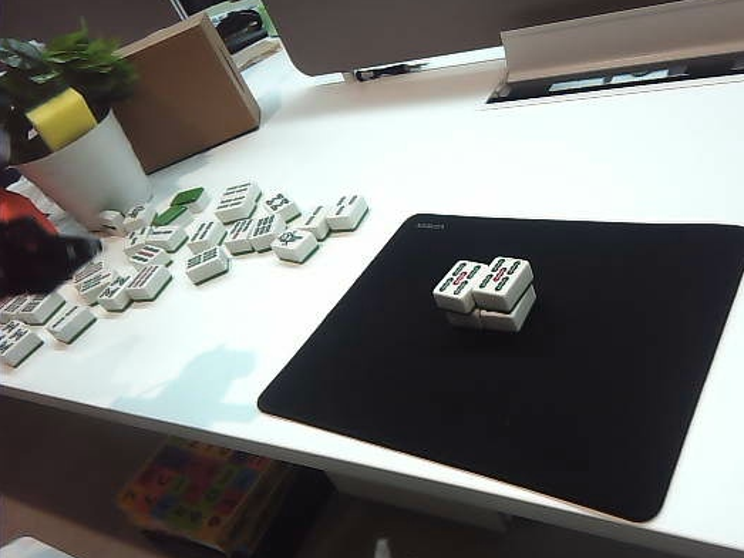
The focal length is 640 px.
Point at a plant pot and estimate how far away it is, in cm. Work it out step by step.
Position in the image: (93, 177)
Opposite edges: (54, 200), (134, 153)
Span in the image = sqrt((134 - 54)^2 + (200 - 153)^2) = 93 px
Real span: about 13.0 cm
Distance = focal length * real span / span in the image = 640 * 13.0 / 93 = 89.5 cm
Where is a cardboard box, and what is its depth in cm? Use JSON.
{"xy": [191, 103], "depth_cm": 104.5}
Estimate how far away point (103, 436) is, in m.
1.911
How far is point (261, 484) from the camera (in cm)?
131.4
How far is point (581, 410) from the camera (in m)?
0.463
